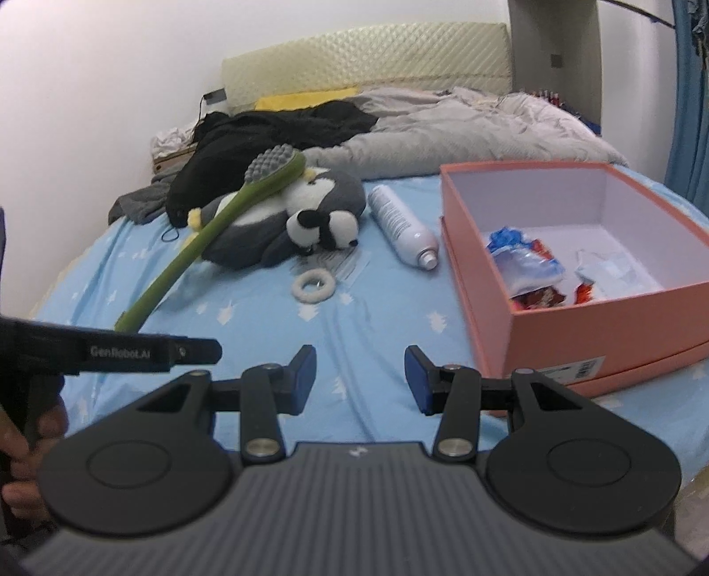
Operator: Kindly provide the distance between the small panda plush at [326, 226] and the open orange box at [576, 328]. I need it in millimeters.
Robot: Best guess: 364mm.
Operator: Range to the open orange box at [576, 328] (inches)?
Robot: I'd estimate 7.4in.
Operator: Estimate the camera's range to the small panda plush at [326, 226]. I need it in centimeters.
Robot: I'd estimate 47.4cm.
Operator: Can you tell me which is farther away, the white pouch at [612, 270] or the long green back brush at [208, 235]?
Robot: The long green back brush is the farther one.
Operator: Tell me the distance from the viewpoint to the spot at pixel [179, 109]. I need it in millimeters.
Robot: It's about 1780mm away.
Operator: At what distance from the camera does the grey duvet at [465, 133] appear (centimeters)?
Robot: Looks like 70.3cm.
